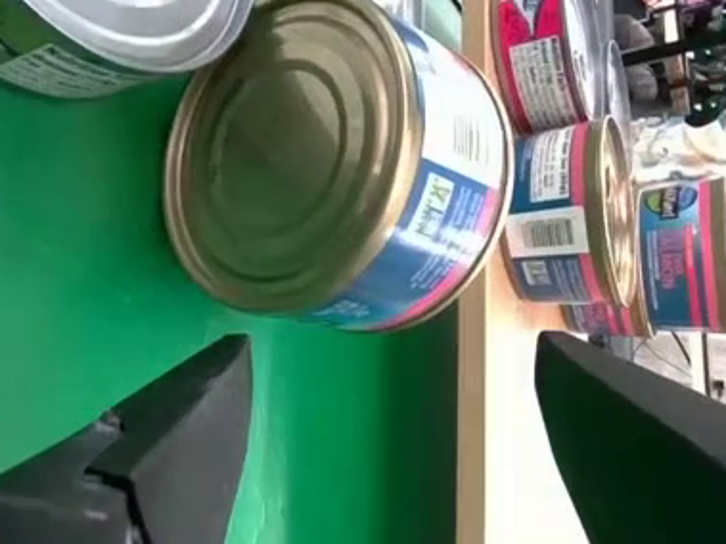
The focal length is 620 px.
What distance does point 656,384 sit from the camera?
86mm

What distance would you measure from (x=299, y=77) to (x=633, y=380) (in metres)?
0.096

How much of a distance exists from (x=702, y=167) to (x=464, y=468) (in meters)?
4.223

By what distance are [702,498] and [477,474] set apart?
183 millimetres

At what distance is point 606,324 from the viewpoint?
0.359 m

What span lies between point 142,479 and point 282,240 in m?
0.082

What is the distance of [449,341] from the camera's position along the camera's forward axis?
334mm

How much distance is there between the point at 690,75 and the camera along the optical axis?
10.100 feet

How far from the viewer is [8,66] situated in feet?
0.386

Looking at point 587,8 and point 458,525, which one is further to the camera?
point 587,8

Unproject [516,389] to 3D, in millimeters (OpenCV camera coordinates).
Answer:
(68, 52, 281)

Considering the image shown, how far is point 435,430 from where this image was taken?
31.2 centimetres

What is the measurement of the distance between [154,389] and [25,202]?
7.6cm

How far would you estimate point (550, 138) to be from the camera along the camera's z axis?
273mm

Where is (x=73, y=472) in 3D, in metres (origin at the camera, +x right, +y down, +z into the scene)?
(-0.029, 0.020, 0.060)

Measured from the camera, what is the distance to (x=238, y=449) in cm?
9.9

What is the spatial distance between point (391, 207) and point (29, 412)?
8.9 centimetres

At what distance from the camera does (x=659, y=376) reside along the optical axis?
0.089 metres

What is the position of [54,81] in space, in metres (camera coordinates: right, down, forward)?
(-0.064, -0.040, 0.124)

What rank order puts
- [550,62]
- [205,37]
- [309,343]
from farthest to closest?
[550,62]
[309,343]
[205,37]

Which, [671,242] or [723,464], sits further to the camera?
[671,242]

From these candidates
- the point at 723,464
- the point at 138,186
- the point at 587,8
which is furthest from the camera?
the point at 587,8

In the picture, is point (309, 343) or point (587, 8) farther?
point (587, 8)
